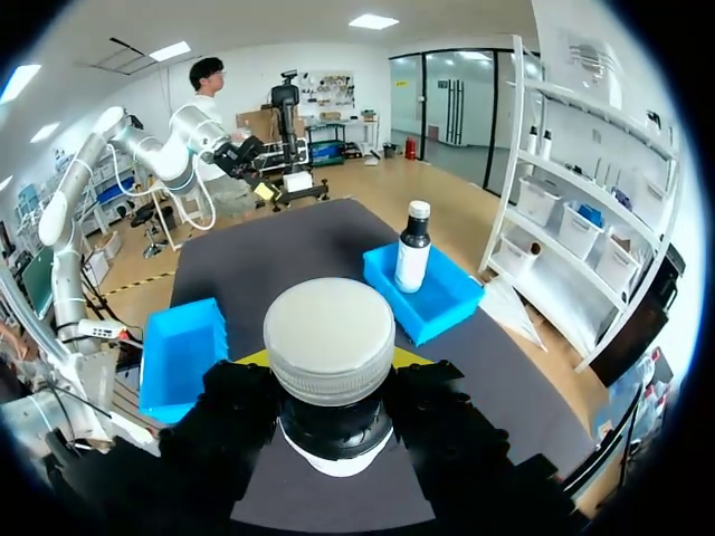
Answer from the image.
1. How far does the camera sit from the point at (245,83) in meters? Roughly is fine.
Roughly 2.9 meters.
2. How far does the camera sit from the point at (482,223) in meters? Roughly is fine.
Roughly 2.3 meters.
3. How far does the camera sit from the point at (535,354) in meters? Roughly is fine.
Roughly 1.0 meters.
